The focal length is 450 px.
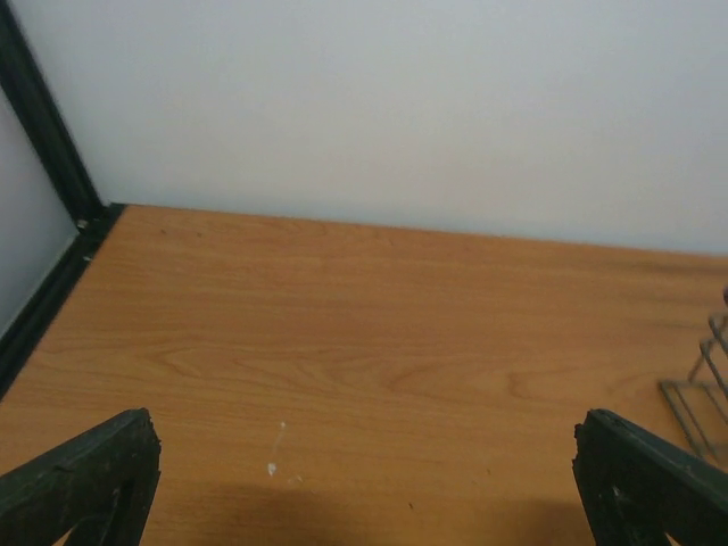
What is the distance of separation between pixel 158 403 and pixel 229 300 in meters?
0.116

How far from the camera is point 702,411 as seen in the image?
1.270 feet

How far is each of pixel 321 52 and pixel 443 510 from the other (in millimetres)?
391

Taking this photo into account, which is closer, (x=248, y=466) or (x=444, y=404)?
(x=248, y=466)

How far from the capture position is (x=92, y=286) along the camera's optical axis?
43.9cm

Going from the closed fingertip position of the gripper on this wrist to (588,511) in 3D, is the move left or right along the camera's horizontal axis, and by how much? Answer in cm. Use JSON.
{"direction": "right", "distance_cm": 4.5}

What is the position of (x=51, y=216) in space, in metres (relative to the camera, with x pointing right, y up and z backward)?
(-0.354, 0.066, -0.504)

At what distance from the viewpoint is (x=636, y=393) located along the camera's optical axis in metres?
0.396

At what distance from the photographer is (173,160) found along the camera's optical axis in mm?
498

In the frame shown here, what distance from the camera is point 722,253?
0.539m

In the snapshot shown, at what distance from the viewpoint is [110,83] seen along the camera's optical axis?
0.434 metres

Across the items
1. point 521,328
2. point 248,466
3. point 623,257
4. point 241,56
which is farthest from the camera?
point 623,257

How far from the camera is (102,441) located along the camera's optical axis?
0.076 metres

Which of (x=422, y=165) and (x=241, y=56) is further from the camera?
(x=422, y=165)

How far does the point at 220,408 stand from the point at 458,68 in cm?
36.2

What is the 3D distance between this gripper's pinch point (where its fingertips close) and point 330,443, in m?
0.273

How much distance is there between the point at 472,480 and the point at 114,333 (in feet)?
1.091

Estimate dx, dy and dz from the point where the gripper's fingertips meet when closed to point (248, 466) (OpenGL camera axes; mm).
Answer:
(-85, -110, -237)

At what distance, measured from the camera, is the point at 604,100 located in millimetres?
413

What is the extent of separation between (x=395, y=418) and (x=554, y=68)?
33.7cm

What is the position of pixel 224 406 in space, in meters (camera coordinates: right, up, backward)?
(-0.111, -0.108, -0.363)

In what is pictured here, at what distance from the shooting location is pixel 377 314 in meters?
0.438

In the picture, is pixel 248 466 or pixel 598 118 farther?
pixel 598 118

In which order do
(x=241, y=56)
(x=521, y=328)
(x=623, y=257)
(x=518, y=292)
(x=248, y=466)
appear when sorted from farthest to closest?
(x=623, y=257), (x=518, y=292), (x=521, y=328), (x=241, y=56), (x=248, y=466)

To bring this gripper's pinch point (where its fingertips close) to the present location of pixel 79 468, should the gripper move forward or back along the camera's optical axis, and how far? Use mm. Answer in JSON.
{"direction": "back", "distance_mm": 25}

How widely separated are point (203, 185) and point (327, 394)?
0.968ft

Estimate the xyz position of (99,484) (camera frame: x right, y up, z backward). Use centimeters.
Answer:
(-4.4, -3.6, -7.5)
